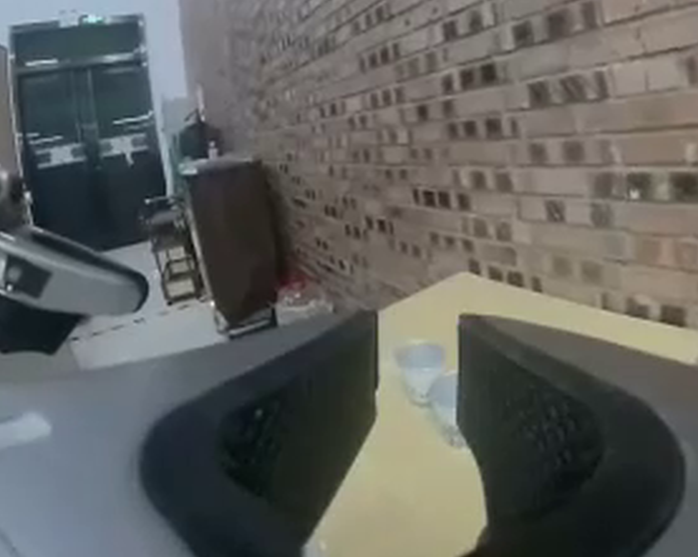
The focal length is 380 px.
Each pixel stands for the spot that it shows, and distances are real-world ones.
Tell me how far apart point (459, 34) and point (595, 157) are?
41.5 cm

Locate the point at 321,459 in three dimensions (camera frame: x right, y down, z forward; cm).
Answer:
(-0.8, 4.9, 10.7)

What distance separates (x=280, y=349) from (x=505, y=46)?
0.760m

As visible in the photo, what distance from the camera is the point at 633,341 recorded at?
0.572 meters

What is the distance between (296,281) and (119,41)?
459.3cm

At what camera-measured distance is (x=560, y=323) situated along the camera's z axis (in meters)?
0.688

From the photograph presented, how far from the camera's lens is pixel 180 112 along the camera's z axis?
4095mm

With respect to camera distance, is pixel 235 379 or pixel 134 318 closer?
pixel 235 379

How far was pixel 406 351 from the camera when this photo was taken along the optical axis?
2.004 feet

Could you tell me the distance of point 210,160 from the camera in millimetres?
2138

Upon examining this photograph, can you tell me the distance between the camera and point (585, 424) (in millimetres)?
70

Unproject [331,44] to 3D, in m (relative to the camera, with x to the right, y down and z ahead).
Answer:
(-0.088, -0.808, 1.168)

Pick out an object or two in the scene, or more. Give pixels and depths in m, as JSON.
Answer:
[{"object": "cups", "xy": [422, 371], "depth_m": 0.561}]

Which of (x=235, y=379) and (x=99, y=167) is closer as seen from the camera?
(x=235, y=379)

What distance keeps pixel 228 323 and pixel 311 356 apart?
89.02 inches

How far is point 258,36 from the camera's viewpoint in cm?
179.4

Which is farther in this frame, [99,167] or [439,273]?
[99,167]

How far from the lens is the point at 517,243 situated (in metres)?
0.811
